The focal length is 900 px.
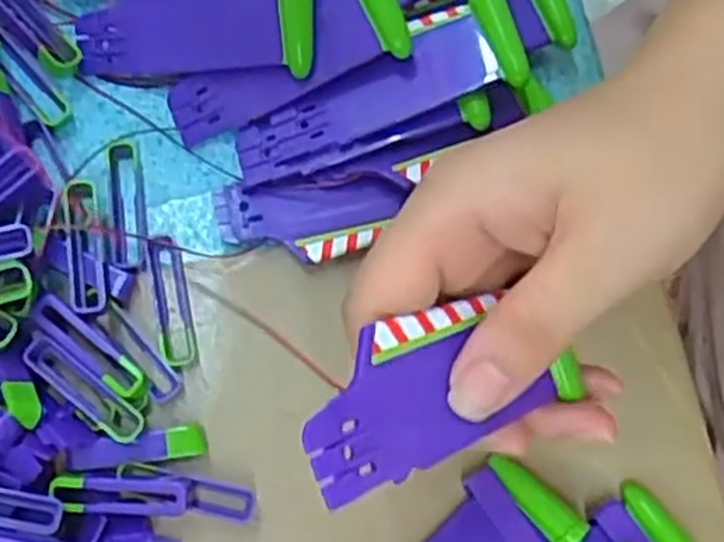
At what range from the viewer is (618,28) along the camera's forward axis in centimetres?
54.5

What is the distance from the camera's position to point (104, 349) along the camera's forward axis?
296 mm

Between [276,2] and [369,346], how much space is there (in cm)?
14.0

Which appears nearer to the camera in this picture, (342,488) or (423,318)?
(342,488)

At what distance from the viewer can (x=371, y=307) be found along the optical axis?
0.762ft

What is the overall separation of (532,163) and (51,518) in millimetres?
183

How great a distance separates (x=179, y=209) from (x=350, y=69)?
0.259 feet

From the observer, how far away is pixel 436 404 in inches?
9.14

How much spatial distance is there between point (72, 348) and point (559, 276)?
6.37 inches

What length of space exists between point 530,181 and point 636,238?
2.8cm

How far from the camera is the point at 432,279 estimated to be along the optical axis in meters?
0.23

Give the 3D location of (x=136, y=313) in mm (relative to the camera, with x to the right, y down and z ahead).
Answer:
(-81, 15, 316)

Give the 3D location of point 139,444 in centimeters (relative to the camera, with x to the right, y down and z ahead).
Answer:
(-7.4, 5.8, 29.3)

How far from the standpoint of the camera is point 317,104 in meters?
0.32

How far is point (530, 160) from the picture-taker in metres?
0.23

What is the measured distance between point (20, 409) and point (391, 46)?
0.17m

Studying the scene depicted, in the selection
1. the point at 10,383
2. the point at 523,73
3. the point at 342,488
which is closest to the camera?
the point at 342,488

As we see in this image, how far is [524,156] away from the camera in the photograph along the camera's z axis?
22.8cm

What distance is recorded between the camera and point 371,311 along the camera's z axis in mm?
233

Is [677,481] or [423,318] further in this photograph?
[677,481]

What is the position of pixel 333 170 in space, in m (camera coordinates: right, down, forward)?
(-0.010, -0.036, 0.318)

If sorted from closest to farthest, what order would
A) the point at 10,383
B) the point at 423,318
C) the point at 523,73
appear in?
the point at 423,318
the point at 10,383
the point at 523,73

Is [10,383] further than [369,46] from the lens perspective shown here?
No
